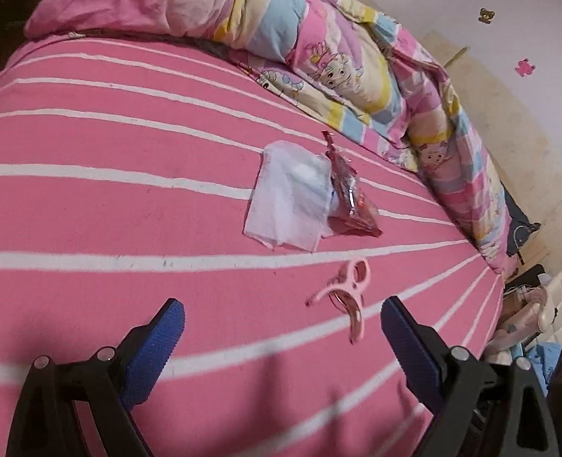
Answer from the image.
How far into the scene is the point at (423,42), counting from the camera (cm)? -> Looks like 147.3 cm.
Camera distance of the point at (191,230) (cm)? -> Close to 17.7 cm.
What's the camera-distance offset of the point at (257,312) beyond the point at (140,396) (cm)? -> Roughly 10.9 cm farther from the camera.
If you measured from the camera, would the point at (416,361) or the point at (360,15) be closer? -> Closer: the point at (416,361)
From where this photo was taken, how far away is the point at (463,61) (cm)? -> 126.5 cm.
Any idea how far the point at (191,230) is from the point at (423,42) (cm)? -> Straight line: 236.1 cm.
